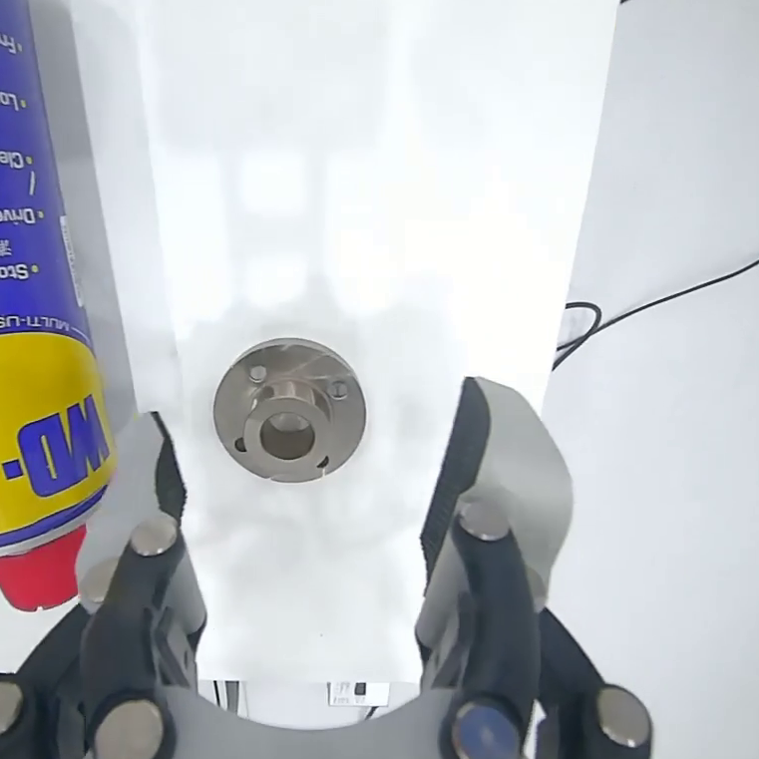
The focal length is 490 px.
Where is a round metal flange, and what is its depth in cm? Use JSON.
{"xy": [289, 412], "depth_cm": 17.1}
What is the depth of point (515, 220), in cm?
16.3
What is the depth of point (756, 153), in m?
0.703
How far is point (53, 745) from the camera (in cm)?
6.4
